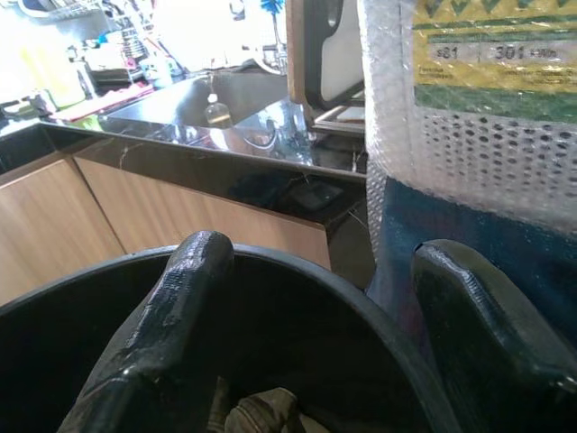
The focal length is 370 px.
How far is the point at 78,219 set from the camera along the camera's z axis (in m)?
1.120

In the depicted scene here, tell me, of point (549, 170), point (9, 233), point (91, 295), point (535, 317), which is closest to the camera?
point (535, 317)

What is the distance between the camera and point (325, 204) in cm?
50.1

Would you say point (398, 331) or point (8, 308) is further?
point (8, 308)

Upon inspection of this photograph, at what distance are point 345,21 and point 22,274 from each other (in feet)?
3.684

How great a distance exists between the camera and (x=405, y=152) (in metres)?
0.256

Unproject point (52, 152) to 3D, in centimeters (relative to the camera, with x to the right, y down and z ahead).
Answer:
(-68.9, -18.3, 105.2)

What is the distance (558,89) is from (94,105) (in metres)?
1.203

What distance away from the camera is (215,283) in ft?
0.253

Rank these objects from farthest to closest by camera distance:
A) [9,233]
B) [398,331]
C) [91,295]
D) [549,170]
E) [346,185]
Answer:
[9,233] → [346,185] → [91,295] → [549,170] → [398,331]

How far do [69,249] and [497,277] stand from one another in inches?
50.30

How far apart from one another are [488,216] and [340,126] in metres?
0.332

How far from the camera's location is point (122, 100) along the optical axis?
1.078 meters

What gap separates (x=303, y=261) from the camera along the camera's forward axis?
0.212 metres

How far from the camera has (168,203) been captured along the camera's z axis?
83.7 centimetres

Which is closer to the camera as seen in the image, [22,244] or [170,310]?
[170,310]

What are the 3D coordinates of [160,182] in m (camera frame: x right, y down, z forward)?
(-0.292, -0.073, 0.817)

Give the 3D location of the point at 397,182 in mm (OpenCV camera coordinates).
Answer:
(84, -26, 292)

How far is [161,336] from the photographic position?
0.060 metres

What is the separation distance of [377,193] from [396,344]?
24.2 cm

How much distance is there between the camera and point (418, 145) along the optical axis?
24.4 centimetres

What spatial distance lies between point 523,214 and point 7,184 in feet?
3.897

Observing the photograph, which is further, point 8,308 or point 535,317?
point 8,308
